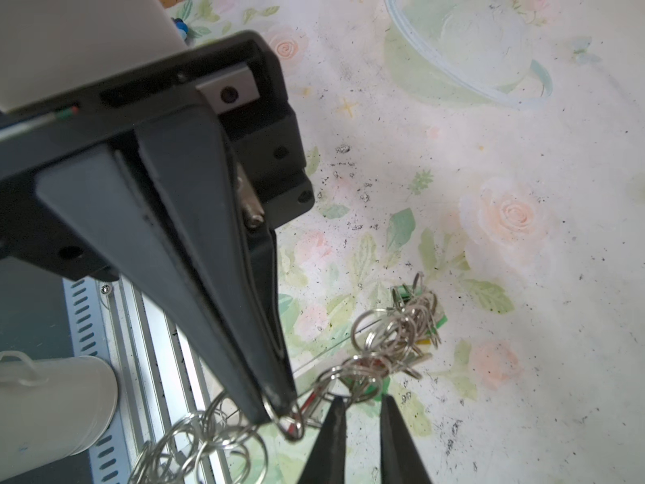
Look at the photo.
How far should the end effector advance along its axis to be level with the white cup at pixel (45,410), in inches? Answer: 3.6 in in the pointing direction.
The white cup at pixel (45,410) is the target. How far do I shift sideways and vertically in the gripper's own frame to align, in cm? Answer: It's 26.7 cm to the left and 12.5 cm down in the gripper's frame.
